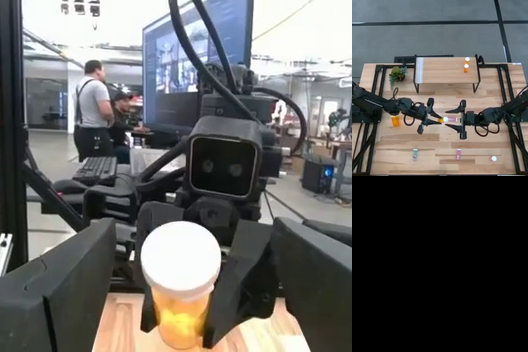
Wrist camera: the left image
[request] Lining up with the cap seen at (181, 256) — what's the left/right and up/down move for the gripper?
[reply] 0.005 metres to the left / 0.005 metres down
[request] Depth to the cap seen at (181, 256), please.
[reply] 0.104 metres
